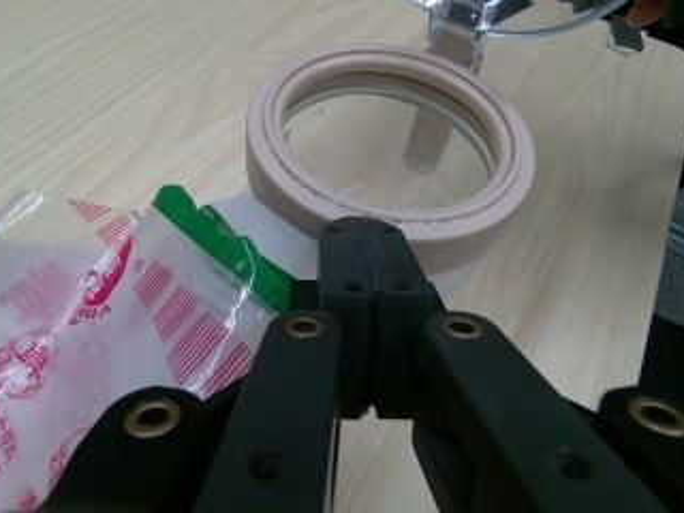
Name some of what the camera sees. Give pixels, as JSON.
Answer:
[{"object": "green strip", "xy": [225, 240]}]

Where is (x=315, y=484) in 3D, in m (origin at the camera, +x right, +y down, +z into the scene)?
(-0.003, 0.023, 0.047)

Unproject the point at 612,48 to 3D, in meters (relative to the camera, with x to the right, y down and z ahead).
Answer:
(0.204, -0.158, 0.356)

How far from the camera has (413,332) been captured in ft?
0.268

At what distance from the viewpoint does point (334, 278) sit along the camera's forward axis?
0.285ft

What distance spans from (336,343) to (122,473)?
33mm

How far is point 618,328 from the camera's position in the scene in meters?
0.212

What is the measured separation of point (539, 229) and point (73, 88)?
26.9 cm

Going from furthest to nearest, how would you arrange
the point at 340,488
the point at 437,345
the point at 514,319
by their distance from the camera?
the point at 514,319, the point at 340,488, the point at 437,345

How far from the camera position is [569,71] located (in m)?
0.331

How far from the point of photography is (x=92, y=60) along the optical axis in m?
0.276

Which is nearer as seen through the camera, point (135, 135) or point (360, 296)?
point (360, 296)

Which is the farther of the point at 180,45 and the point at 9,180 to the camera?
the point at 180,45

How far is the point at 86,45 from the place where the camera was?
28.3cm

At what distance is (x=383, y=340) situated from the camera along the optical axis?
0.082 metres

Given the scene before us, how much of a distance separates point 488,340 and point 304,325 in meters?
0.029

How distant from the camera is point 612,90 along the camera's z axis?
0.325 m

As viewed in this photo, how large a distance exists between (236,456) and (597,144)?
30.4cm
